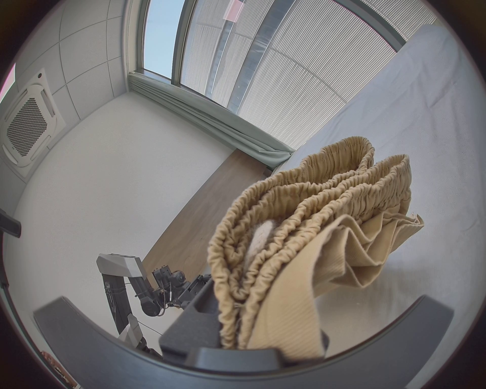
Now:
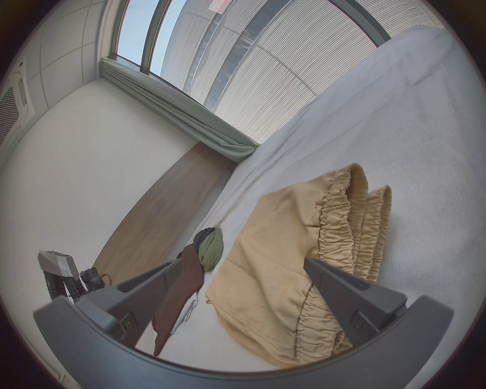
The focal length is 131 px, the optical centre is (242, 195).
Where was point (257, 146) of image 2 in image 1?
[293, 151]
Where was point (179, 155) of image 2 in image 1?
[219, 162]
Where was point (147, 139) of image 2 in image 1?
[187, 148]
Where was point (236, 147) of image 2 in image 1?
[272, 153]
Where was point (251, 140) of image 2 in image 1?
[286, 146]
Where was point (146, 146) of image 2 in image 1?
[187, 154]
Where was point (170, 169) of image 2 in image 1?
[212, 175]
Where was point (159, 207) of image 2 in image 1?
[205, 211]
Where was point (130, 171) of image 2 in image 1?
[174, 178]
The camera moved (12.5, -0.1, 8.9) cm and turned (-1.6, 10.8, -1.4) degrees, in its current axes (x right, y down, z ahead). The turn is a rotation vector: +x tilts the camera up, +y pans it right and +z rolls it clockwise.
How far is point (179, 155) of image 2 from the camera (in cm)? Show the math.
Match in image 1: (219, 162)
Lens distortion: too large to triangulate
Estimated depth ≈ 112.7 cm
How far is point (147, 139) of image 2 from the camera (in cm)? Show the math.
Match in image 1: (187, 148)
Lens distortion: too large to triangulate
Estimated depth ≈ 101.8 cm
